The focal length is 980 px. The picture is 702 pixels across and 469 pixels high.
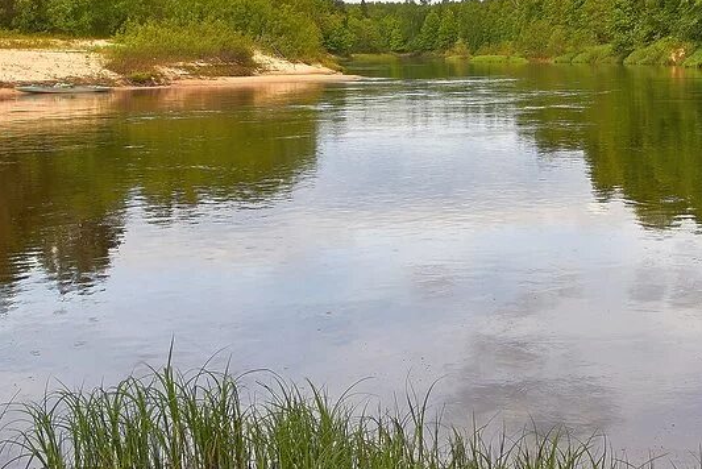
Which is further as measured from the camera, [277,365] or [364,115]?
[364,115]

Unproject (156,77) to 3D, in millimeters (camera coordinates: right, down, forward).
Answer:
(-12095, -9954, 62687)

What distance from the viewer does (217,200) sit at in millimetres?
19170

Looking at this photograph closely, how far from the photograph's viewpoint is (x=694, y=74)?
209 feet

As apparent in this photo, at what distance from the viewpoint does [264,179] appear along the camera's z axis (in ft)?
71.3

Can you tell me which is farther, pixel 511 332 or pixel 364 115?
pixel 364 115

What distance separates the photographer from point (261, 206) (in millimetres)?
18414

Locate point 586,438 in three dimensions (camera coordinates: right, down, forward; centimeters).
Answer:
(179, 154, 741)

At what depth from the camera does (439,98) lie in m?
49.9

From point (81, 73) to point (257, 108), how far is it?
18816 mm

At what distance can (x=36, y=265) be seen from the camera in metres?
14.1

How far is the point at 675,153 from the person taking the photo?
23.4 meters

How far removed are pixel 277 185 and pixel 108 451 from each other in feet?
48.4

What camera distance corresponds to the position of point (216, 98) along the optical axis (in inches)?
2068

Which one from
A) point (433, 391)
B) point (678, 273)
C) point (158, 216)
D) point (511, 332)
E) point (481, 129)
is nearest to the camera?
point (433, 391)

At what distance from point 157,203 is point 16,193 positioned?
3.04m

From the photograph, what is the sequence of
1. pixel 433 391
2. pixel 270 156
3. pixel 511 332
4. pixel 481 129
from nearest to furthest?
pixel 433 391
pixel 511 332
pixel 270 156
pixel 481 129

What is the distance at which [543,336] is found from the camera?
1012 centimetres

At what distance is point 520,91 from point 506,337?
46.1 m

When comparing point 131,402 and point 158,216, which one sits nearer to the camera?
point 131,402

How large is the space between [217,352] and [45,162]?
1544cm

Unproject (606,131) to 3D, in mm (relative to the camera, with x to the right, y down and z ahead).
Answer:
(7922, -3199, 29582)

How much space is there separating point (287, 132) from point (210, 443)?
1023 inches
